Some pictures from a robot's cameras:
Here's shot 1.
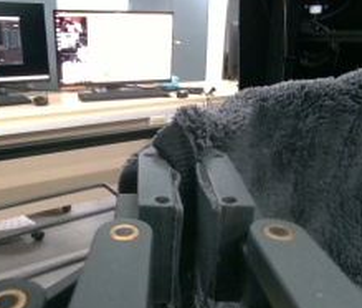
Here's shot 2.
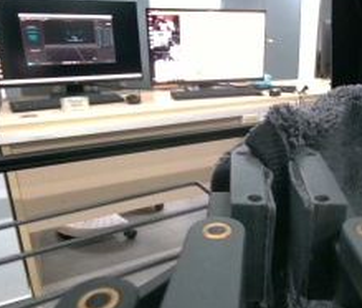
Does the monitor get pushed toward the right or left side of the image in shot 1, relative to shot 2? left
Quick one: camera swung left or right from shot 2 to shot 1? right
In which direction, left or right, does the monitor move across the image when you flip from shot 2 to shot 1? left
